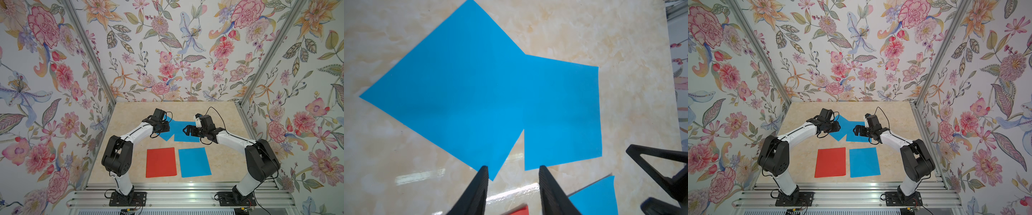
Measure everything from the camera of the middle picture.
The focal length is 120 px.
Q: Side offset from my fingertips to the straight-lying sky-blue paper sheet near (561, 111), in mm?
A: 93 mm to the right.
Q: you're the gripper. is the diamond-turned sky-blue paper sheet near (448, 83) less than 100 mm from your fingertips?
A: No.
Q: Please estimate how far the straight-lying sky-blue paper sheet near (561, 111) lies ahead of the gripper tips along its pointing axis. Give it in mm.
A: 143 mm.
